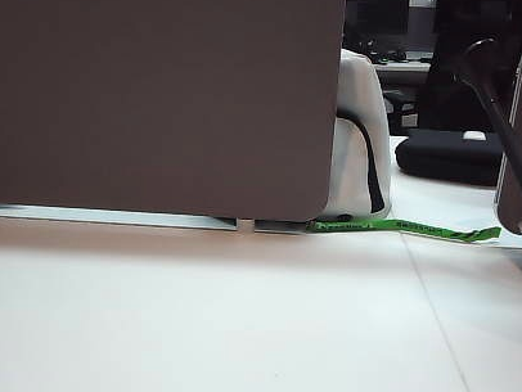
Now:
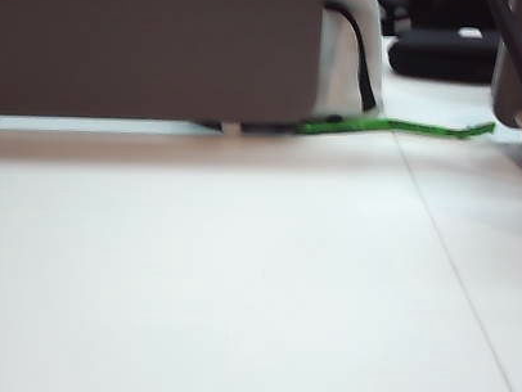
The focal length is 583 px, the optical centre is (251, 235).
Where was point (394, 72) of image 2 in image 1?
[402, 172]
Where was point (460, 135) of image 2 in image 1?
[467, 239]
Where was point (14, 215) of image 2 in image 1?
[34, 305]
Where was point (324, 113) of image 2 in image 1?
[335, 212]
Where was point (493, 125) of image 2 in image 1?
[498, 230]
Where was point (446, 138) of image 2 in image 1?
[453, 241]
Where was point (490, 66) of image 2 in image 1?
[495, 171]
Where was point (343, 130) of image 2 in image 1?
[353, 229]
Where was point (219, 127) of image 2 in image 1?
[234, 223]
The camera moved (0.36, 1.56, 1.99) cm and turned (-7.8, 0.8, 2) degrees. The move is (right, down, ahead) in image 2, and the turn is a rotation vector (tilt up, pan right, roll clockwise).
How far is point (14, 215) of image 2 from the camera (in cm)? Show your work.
In image 1: (34, 305)
Lens distortion: small
Corrected for the turn = (34, 305) rotated by (7.8, -0.8, -2) degrees = (28, 233)
Shift in y = 233 - 215 = 18 px
Pixels from centre = 233 - 235 = -2 px
Depth = (focal length * move down - pixels from centre * move ahead) / shift = (583 * 1.56 - (-2) * 1.99) / 18 = (909.48 - (-3.98)) / 18 = 913.46 / 18 = 50.7 cm
